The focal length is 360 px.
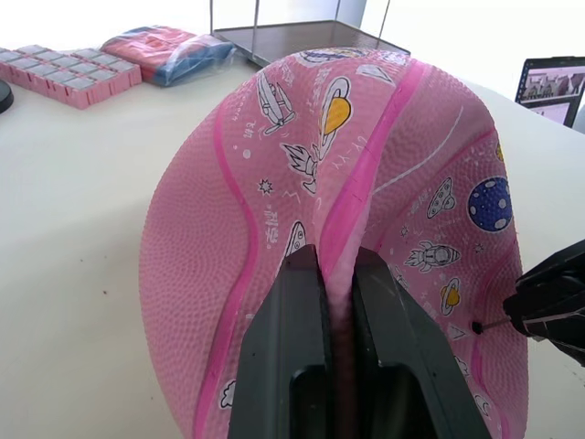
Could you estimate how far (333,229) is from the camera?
7.7cm

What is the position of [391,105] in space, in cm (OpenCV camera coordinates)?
(2.5, -2.9, 9.3)

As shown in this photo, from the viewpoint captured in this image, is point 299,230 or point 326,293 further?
point 299,230

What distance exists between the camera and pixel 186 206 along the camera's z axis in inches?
5.22

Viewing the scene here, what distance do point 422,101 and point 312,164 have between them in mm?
36

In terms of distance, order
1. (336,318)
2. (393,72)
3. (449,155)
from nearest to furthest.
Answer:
(336,318) < (393,72) < (449,155)

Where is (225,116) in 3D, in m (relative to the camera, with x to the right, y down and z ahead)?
(-0.024, -0.035, 0.124)

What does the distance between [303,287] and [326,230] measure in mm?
14

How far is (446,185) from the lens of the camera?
0.13 meters

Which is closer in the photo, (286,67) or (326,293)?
(326,293)

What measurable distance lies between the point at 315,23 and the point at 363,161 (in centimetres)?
69.0

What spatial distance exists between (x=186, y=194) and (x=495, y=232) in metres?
0.12

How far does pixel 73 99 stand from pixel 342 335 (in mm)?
393

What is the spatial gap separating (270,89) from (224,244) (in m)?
0.05

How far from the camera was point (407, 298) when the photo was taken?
6.9 centimetres

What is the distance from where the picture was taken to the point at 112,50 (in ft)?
1.40

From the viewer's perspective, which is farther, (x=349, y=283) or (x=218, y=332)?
(x=218, y=332)

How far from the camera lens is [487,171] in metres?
0.14

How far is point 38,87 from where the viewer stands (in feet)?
1.19

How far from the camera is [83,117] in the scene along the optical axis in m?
0.34

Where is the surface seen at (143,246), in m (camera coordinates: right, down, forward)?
(-0.060, 0.011, 0.141)

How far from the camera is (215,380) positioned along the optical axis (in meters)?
0.11

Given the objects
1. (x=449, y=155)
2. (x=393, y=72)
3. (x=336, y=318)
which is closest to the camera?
(x=336, y=318)
